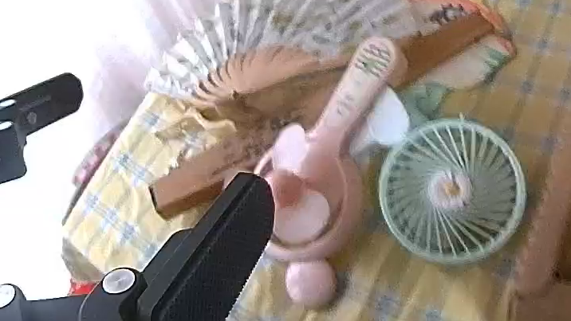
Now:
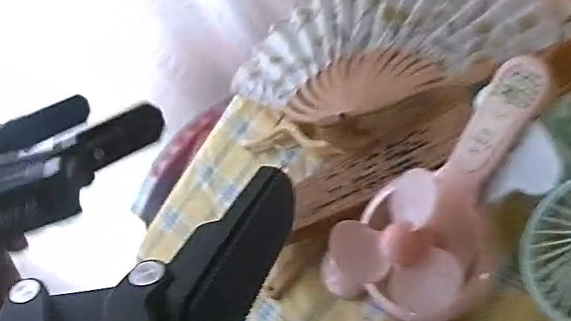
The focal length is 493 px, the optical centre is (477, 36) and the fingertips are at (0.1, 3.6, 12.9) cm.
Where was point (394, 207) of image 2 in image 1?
[273, 161]
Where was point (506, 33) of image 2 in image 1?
[372, 27]
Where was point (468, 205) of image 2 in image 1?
[335, 156]
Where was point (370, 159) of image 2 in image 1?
[258, 131]
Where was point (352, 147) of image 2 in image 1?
[243, 121]
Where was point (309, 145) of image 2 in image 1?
[209, 127]
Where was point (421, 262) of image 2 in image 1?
[297, 203]
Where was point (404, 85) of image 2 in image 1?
[287, 70]
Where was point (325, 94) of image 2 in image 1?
[223, 83]
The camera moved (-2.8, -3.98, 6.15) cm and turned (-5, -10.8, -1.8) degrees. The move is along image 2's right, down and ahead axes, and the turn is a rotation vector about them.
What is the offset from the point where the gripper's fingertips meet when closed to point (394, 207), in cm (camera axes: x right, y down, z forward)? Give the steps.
Same point in image 1: (273, 161)
Lens distortion: significant, but it mostly cancels in the depth
Without the rotation = (273, 161) rotated by (5, 10.8, 1.8) degrees = (375, 106)
Parallax in y = 106 - 207 = -101 px
Pixels from centre = 106 - 36 = 70 px
Depth = (focal length × move down - pixels from centre × move ahead) / parallax = (493 × (-3.98) - 70 × 6.15) / (-101) = (-1962.14 - 430.5) / (-101) = -2392.64 / (-101) = 23.7 cm
Right of the camera ≈ -4.2 cm
Down from the camera ≈ 8.7 cm
Offset = (right, down, depth) - fingertips = (-4.2, 8.7, 23.7) - (0.1, 3.6, 12.9) = (-4.3, 5.1, 10.8) cm
Between the fingers? no
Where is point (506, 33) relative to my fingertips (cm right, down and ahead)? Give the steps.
Same point in image 1: (372, 27)
Lens distortion: small
Without the rotation = (372, 27) rotated by (5, 10.8, 1.8) degrees = (467, -17)
Parallax in y = -17 - 33 = -50 px
Pixels from centre = -17 - 36 = -53 px
Depth = (focal length × move down - pixels from centre × move ahead) / parallax = (493 × (-3.98) - (-53) × 6.15) / (-50) = (-1962.14 - (-325.95)) / (-50) = -1636.19 / (-50) = 32.7 cm
Right of the camera = (x - centre x) × depth / focal length = (506 - 477) × 32.7 / 493 = 1.9 cm
Down from the camera = (y - centre y) × depth / focal length = (33 - 36) × 32.7 / 493 = -0.2 cm
Offset = (right, down, depth) - fingertips = (1.9, -0.2, 32.7) - (0.1, 3.6, 12.9) = (1.8, -3.8, 19.8) cm
Between the fingers? no
